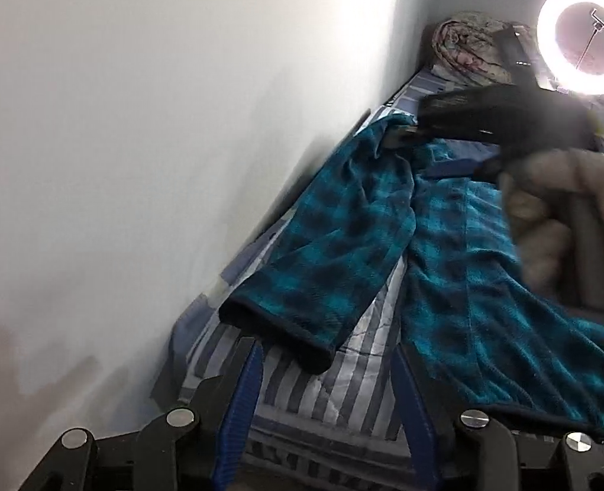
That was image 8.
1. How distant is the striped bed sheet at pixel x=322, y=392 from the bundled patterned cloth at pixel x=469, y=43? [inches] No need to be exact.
Around 59 inches
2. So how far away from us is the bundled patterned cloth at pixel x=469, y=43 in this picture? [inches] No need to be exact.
Around 49 inches
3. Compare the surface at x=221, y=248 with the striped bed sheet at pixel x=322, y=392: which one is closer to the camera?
The striped bed sheet at pixel x=322, y=392
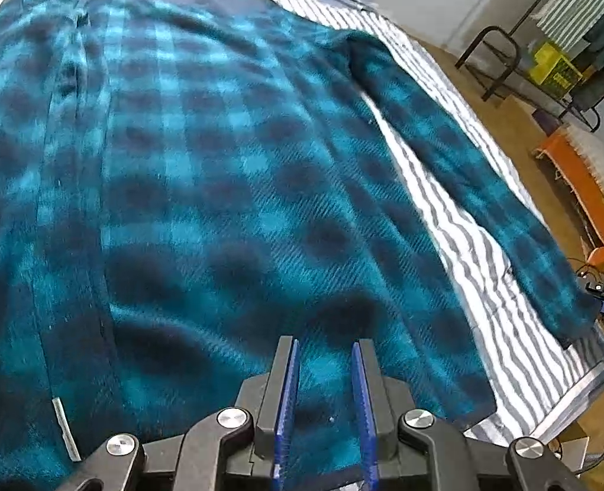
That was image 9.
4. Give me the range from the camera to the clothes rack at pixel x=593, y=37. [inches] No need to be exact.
Around 70 inches
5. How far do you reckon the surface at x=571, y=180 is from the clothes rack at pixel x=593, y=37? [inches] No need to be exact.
Around 56 inches
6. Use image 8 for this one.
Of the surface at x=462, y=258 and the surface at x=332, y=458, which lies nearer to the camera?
The surface at x=332, y=458
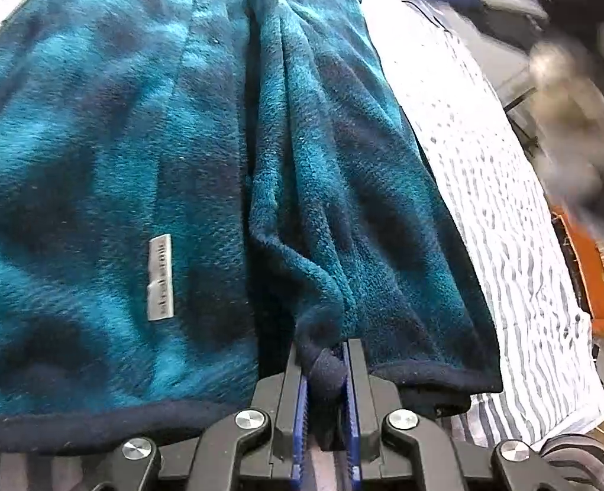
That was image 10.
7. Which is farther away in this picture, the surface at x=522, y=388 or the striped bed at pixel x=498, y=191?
The striped bed at pixel x=498, y=191
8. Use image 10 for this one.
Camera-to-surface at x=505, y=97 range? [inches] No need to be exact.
Around 98 inches
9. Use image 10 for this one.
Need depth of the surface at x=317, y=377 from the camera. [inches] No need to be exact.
Around 4 inches
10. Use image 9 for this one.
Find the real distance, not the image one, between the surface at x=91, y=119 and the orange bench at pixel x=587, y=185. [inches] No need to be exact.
Around 87 inches
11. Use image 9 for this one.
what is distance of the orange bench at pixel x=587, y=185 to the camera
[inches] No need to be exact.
Around 61 inches
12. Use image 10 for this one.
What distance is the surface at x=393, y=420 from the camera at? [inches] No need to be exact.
Around 3 inches
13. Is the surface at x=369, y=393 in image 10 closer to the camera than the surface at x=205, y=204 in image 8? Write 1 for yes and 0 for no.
1
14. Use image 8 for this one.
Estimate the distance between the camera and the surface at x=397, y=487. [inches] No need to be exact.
Around 11 inches
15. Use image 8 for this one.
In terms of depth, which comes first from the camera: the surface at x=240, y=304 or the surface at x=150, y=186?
The surface at x=150, y=186
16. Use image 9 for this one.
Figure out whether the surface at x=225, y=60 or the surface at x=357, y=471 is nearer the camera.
The surface at x=357, y=471
